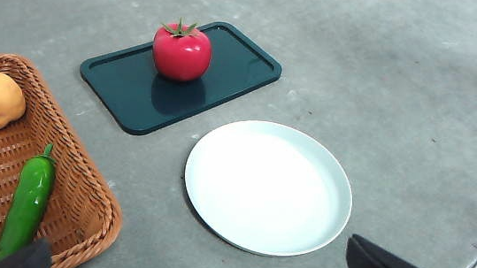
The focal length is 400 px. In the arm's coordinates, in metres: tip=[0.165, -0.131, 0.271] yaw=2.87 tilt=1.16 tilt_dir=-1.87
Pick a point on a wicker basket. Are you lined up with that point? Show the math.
Wicker basket: at (80, 195)
Going straight down, the gripper lands: below the image
Offset right in the image: about -0.105 m
Offset up in the image: about 0.182 m
Image right, in the arm's axes = (cos(yaw), sin(yaw)) = (cos(2.87), sin(2.87)) = (-0.963, 0.268)
Image up, in the arm's axes = (-sin(yaw), cos(yaw)) = (-0.268, -0.963)
Move = offset right * image right + offset up * image up = -0.105 * (-0.963, 0.268) + 0.182 * (-0.268, -0.963) = (0.052, -0.203) m
Target = tip + move = (0.165, -0.131) + (0.052, -0.203) = (0.217, -0.334) m
Length of the move = sqrt(0.052^2 + (-0.203)^2) = 0.210 m
Lined up (within 0.02 m)? 0.210 >= 0.02, so no
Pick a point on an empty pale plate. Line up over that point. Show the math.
Empty pale plate: at (266, 187)
Going straight down, the gripper lands: below the image
Offset right in the image: about 0.090 m
Offset up in the image: about 0.235 m
Image right, in the arm's axes = (cos(yaw), sin(yaw)) = (cos(2.87), sin(2.87)) = (-0.963, 0.268)
Image up, in the arm's axes = (-sin(yaw), cos(yaw)) = (-0.268, -0.963)
Move = offset right * image right + offset up * image up = 0.090 * (-0.963, 0.268) + 0.235 * (-0.268, -0.963) = (-0.150, -0.202) m
Target = tip + move = (0.165, -0.131) + (-0.150, -0.202) = (0.015, -0.333) m
Length of the move = sqrt((-0.150)^2 + (-0.202)^2) = 0.252 m
Already lined up (within 0.02 m)? 0.252 >= 0.02, so no
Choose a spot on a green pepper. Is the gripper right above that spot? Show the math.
Green pepper: at (26, 205)
Going straight down, the gripper lands: below the image
Offset right in the image: about -0.150 m
Offset up in the image: about 0.167 m
Image right, in the arm's axes = (cos(yaw), sin(yaw)) = (cos(2.87), sin(2.87)) = (-0.963, 0.268)
Image up, in the arm's axes = (-sin(yaw), cos(yaw)) = (-0.268, -0.963)
Move = offset right * image right + offset up * image up = -0.150 * (-0.963, 0.268) + 0.167 * (-0.268, -0.963) = (0.100, -0.201) m
Target = tip + move = (0.165, -0.131) + (0.100, -0.201) = (0.265, -0.332) m
Length of the move = sqrt(0.100^2 + (-0.201)^2) = 0.225 m
Lined up (within 0.02 m)? 0.225 >= 0.02, so no
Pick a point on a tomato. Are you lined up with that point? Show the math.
Tomato: at (182, 53)
Going straight down, the gripper lands: below the image
Offset right in the image: about -0.013 m
Offset up in the image: about 0.397 m
Image right, in the arm's axes = (cos(yaw), sin(yaw)) = (cos(2.87), sin(2.87)) = (-0.963, 0.268)
Image up, in the arm's axes = (-sin(yaw), cos(yaw)) = (-0.268, -0.963)
Move = offset right * image right + offset up * image up = -0.013 * (-0.963, 0.268) + 0.397 * (-0.268, -0.963) = (-0.094, -0.386) m
Target = tip + move = (0.165, -0.131) + (-0.094, -0.386) = (0.071, -0.517) m
Length of the move = sqrt((-0.094)^2 + (-0.386)^2) = 0.397 m
Lined up (within 0.02 m)? 0.397 >= 0.02, so no
